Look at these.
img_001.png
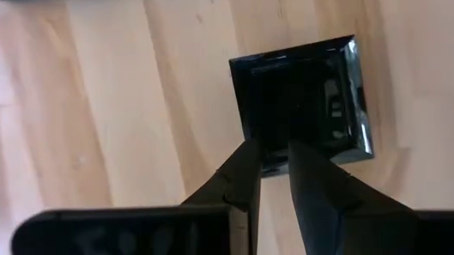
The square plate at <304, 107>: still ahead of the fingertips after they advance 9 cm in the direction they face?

No.

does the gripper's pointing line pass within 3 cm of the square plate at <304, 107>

Yes.

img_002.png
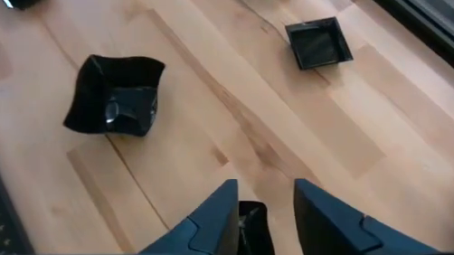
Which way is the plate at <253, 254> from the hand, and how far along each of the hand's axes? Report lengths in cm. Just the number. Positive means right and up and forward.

0, -12, 11

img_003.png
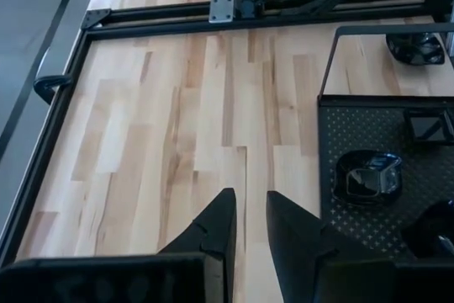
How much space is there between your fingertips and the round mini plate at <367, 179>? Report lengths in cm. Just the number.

33

